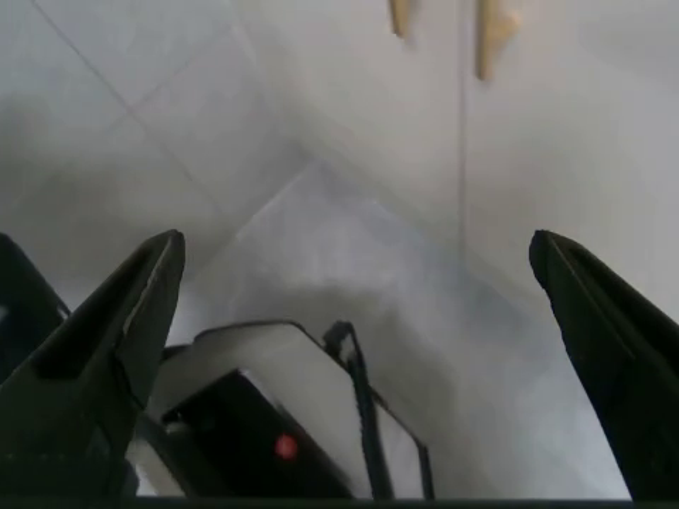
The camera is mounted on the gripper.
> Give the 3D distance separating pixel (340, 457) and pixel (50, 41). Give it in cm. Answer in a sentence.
The distance of pixel (340, 457) from pixel (50, 41) is about 69.8 cm.
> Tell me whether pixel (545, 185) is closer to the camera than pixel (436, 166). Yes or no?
yes
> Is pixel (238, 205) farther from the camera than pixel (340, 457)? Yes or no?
yes
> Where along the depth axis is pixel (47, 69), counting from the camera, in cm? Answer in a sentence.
Pixel (47, 69) sits 57.8 cm from the camera.
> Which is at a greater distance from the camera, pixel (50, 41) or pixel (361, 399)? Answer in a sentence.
Of the pair pixel (50, 41) and pixel (361, 399), the one farther out is pixel (361, 399).
